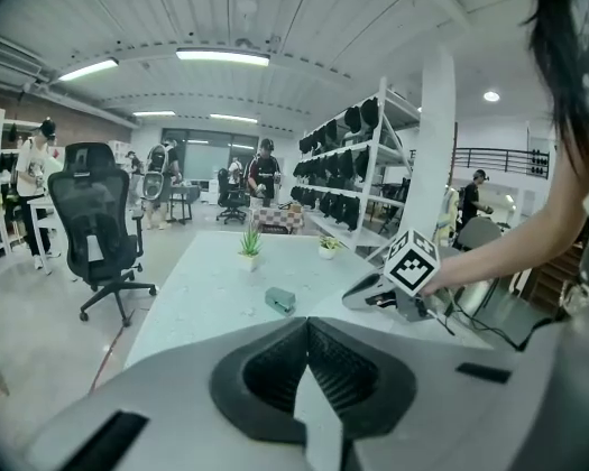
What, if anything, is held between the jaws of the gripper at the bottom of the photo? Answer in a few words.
Nothing visible
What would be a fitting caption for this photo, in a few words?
Gripper's view of a busy workspace
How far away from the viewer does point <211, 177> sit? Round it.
4.8 m.
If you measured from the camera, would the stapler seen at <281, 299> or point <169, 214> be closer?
The stapler seen at <281, 299>.
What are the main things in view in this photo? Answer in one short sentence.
A white table with two small potted plants and a teal stapler, a cube with black-and-white markers, an arm, office chairs, shelves of dark items and several people.
